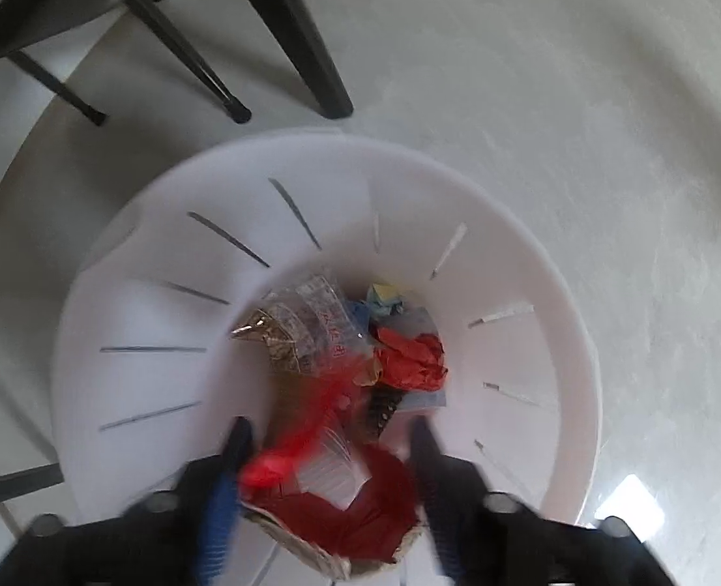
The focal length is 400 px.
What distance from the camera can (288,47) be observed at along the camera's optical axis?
0.480 metres

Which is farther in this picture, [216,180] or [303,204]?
[303,204]

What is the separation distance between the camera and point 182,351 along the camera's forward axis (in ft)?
0.827

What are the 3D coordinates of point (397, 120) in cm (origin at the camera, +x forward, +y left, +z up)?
(69.9, -7.2, 32.2)

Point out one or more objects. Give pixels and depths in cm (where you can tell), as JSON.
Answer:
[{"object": "wrappers", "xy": [409, 361], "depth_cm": 31.6}, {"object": "bin", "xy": [135, 322], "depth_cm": 20.2}, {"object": "blurred red wrapper", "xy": [279, 465]}]

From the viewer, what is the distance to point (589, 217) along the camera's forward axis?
641 mm

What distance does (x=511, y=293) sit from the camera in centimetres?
16.9

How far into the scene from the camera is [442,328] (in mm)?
310

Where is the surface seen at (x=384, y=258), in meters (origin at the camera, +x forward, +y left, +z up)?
(0.267, -0.016, 0.023)

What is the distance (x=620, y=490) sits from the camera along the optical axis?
592mm

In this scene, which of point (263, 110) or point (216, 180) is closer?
point (216, 180)

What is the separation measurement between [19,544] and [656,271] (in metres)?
0.858

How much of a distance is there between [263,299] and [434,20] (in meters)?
0.760

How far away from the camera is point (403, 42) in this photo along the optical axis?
0.712 metres

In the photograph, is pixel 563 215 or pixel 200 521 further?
pixel 563 215

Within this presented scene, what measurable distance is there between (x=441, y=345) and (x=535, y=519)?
0.830 ft

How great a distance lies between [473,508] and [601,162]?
30.73 inches

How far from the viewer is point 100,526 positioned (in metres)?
0.058
